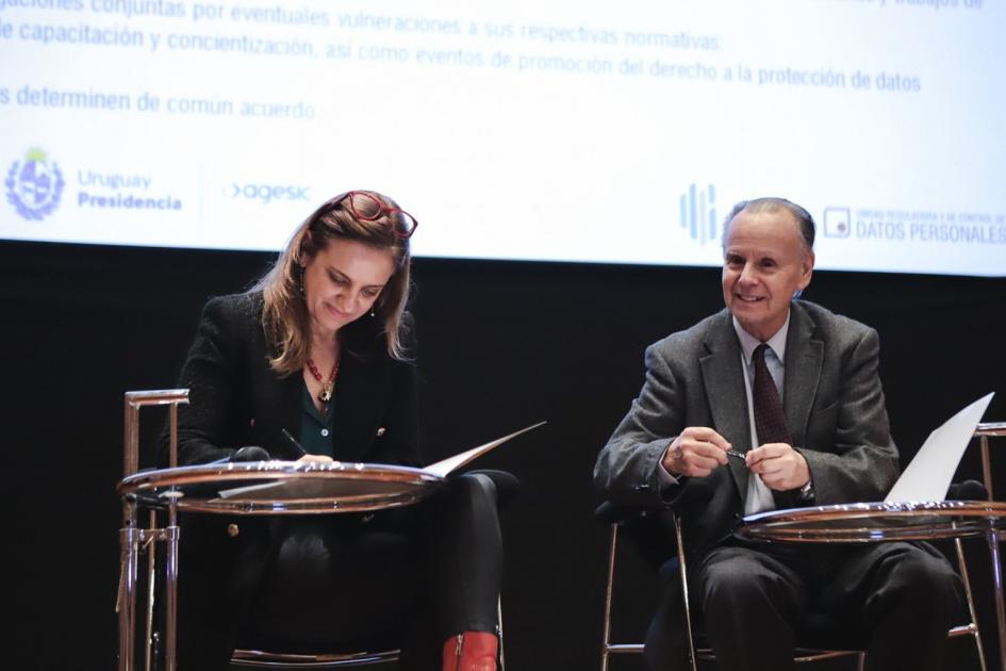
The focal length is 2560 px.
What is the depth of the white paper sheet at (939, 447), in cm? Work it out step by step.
Opposite edges: (989, 393), (916, 502)
True span ≈ 23.6 cm
Span in the image = √((989 - 916)² + (502 - 393)²) = 131 px
Depth = focal length × true span / span in the image = 2560 × 23.6 / 131 = 461.2 cm
